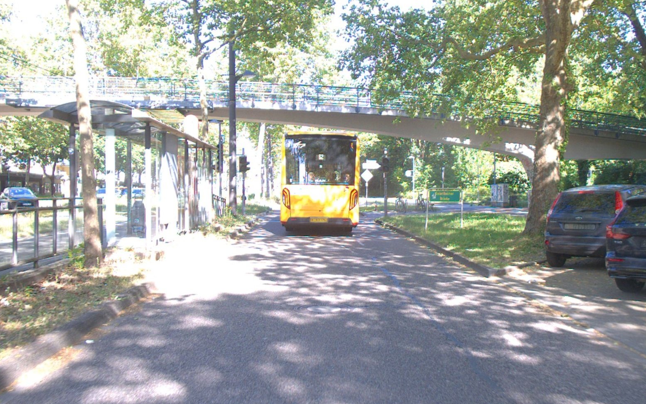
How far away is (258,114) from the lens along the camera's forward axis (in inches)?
1398

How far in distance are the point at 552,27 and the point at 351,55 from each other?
26.4 feet

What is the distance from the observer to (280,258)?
1440 cm

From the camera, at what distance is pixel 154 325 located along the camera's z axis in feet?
24.2

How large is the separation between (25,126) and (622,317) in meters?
73.7

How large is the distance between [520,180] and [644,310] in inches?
2438

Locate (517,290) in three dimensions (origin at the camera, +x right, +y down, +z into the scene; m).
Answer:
(2.95, 1.28, 10.06)

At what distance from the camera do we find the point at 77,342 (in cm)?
664

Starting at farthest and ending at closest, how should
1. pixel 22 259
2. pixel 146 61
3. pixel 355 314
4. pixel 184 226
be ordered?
pixel 146 61
pixel 184 226
pixel 22 259
pixel 355 314

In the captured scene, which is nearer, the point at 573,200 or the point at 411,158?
the point at 573,200

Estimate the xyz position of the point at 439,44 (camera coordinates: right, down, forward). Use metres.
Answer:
(3.99, -5.12, 22.59)

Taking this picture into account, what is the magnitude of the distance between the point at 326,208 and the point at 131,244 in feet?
27.0

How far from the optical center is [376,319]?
7845 millimetres

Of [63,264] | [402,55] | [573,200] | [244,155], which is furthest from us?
[244,155]

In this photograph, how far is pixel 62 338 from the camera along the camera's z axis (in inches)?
248

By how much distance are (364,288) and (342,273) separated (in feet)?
5.61

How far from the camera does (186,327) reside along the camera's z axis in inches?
287

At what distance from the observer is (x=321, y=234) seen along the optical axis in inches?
860

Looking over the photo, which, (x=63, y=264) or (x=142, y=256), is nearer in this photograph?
(x=63, y=264)

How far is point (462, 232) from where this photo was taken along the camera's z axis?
18.6 m

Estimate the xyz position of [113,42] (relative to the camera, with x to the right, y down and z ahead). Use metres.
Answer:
(-14.32, -10.40, 45.79)

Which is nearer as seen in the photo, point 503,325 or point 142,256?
point 503,325

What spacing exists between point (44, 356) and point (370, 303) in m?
4.35
